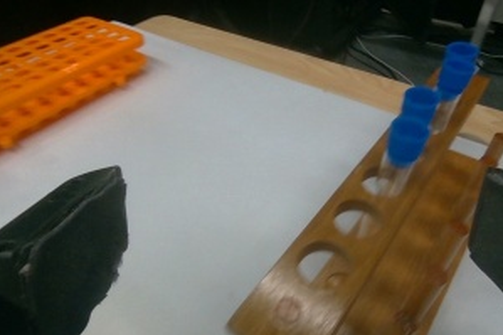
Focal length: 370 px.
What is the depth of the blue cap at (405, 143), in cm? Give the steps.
True span ≈ 2.2 cm
Opposite edges: (398, 166), (414, 118)
Span in pixels = sqrt((414 - 398)^2 + (166 - 118)^2) = 51 px
Distance = focal length * true span / span in pixels = 370 * 2.2 / 51 = 16.0 cm
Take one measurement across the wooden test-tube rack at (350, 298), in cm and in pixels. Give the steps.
True span ≈ 6.3 cm
Opposite edges: (337, 192), (446, 283)
Span in pixels = sqrt((446 - 337)^2 + (283 - 192)^2) = 142 px
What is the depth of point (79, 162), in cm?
34.2
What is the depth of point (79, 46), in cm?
42.2
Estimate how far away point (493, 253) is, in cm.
8.0
